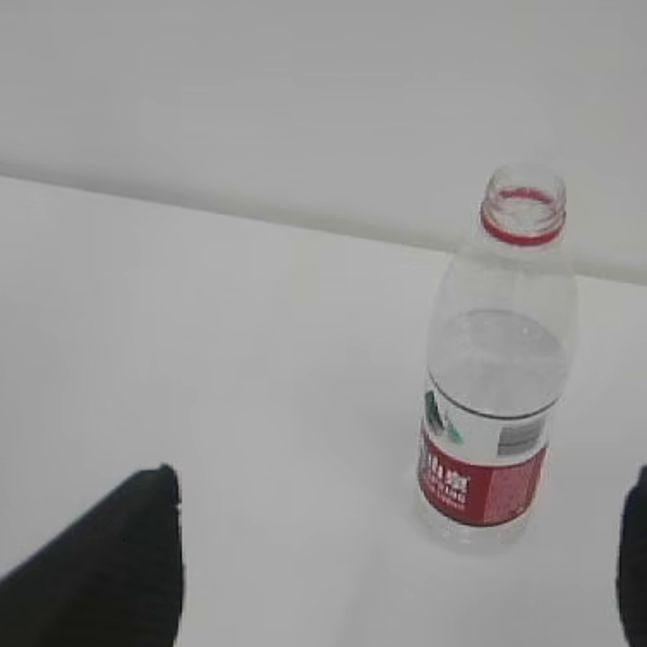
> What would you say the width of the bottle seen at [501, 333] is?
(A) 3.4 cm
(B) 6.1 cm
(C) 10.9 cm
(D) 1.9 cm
B
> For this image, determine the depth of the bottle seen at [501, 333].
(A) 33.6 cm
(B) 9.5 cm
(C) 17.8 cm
A
